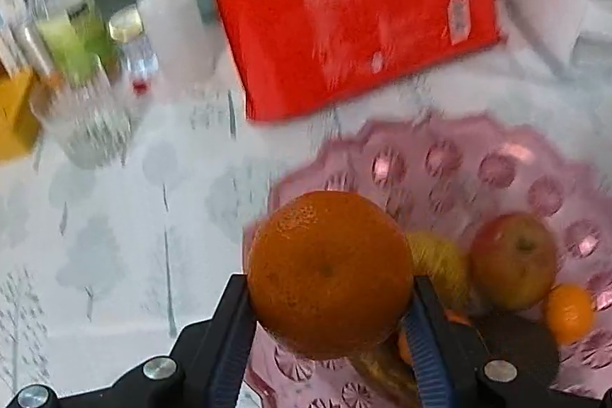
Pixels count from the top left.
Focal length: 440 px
The breadth of the small orange fruit at (327, 261) is about 4 centimeters.
Of the white appliance at (595, 3) and the small orange fruit at (327, 261), nearest the camera position is the small orange fruit.
